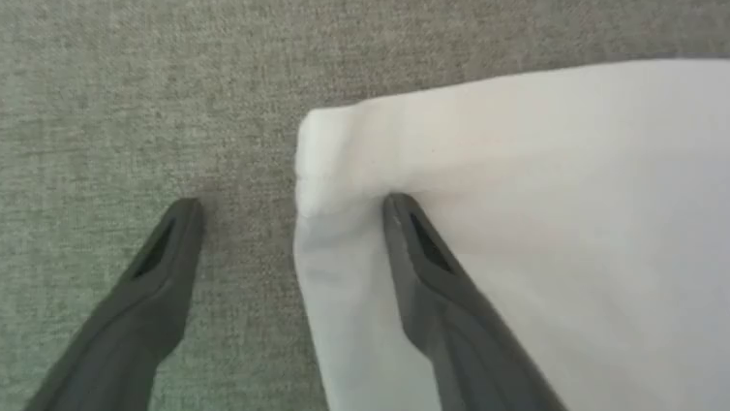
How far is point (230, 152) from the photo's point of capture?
0.346 feet

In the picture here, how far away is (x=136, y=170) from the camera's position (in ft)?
0.343

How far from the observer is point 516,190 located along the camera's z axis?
0.346ft

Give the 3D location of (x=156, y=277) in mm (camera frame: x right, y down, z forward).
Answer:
(-35, 12, 79)

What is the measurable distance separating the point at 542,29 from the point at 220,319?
0.319ft

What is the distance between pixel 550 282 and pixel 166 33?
0.102m

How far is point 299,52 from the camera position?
10.7 cm

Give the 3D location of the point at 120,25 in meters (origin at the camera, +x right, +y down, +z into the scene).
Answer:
(-0.059, -0.043, 0.105)

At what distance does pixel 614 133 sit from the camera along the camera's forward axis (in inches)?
4.21

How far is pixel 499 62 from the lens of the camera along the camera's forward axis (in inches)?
4.31

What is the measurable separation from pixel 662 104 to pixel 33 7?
148 millimetres

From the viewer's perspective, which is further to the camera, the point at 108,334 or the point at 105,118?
the point at 105,118

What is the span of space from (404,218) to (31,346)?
86 mm

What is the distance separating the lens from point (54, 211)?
0.104 m

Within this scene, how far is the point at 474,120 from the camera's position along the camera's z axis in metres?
0.105

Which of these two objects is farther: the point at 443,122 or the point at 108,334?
the point at 443,122

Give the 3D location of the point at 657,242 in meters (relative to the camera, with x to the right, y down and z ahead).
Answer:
(0.060, 0.007, 0.106)

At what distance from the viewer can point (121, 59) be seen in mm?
105

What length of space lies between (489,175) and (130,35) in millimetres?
89

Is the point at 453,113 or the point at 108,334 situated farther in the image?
the point at 453,113

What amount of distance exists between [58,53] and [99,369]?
81 mm
